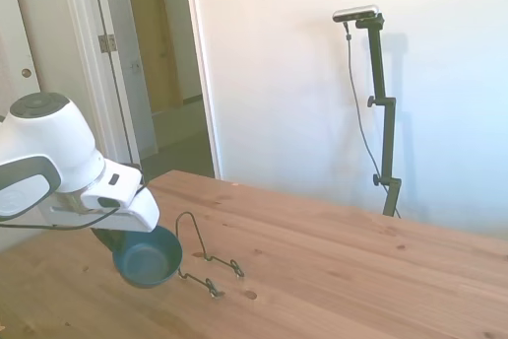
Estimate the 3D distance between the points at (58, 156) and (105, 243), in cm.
24.9
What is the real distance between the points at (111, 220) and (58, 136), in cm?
19.0
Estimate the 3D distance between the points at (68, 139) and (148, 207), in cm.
17.1
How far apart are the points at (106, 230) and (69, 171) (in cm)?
17.2
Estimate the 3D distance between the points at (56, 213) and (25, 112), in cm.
22.9
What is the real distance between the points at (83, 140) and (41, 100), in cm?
7.4
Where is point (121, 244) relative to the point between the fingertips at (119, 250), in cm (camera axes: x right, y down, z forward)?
0.8, -1.6, -1.7
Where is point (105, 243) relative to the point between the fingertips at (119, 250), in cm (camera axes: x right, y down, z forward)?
-1.6, -2.1, -2.9
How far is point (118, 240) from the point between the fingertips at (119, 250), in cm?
4.7
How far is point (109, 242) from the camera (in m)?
0.687
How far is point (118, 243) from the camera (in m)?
0.687
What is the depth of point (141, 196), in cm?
60.0
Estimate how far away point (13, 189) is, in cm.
47.1
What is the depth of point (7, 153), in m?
0.472
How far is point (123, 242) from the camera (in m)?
0.713
